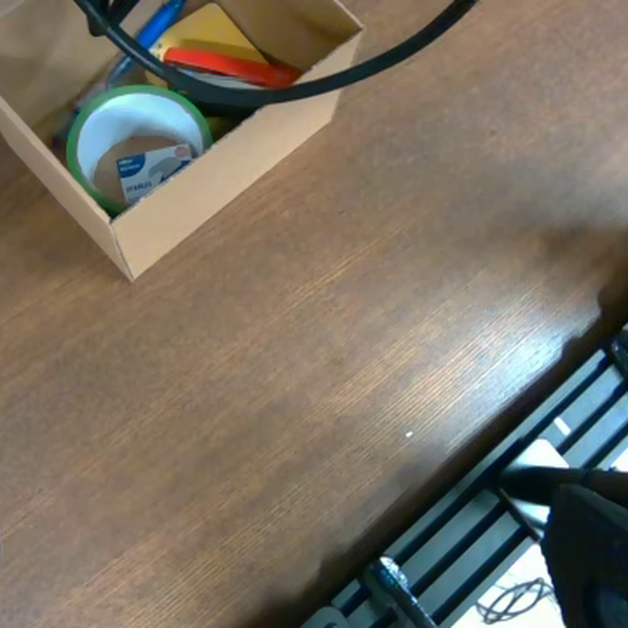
### offset fingertips→the box at (25, 51), gripper frame, all three axes
(Unit: centimeters)
left: 15.1 / up: 6.6 / forward: 30.1

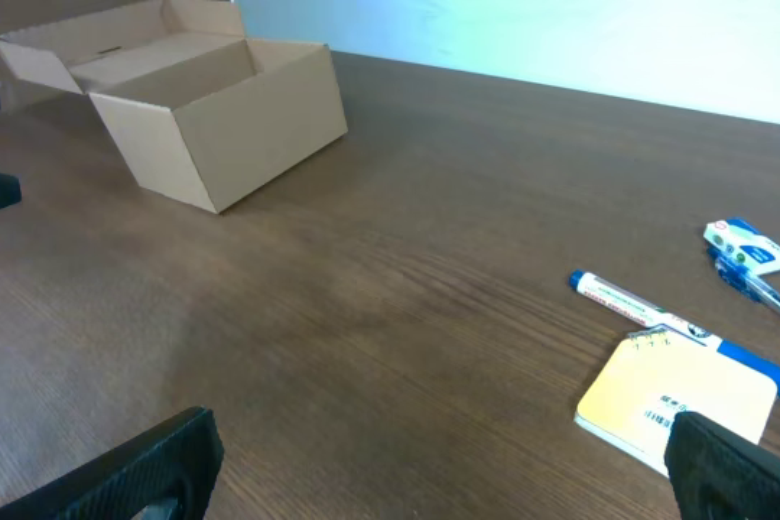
### offset fingertips→the box at (220, 107), gripper frame, all three axes
(Unit: centimeters)
left: 20.1 / up: 2.2 / forward: 35.6

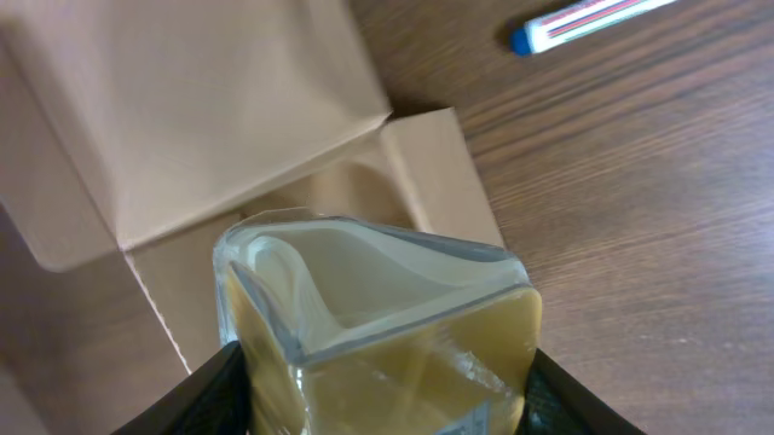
### offset fingertips→the box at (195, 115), gripper frame, all three axes
(Unit: centimeters)
left: 8.6 / up: 3.9 / forward: 10.8

